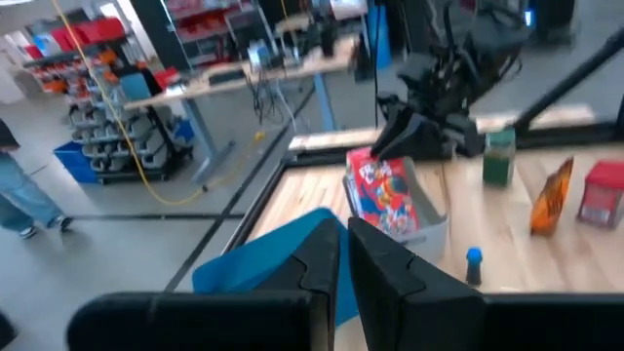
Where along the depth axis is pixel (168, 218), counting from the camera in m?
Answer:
2.42
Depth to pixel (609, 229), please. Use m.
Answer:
0.46
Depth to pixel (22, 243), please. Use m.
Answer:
2.63
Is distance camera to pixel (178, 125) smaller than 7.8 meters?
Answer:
Yes.
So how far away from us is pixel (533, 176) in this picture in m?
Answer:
0.59
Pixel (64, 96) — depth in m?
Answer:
2.81
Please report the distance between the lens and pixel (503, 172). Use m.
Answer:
0.56
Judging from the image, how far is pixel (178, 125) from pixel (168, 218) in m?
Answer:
1.49
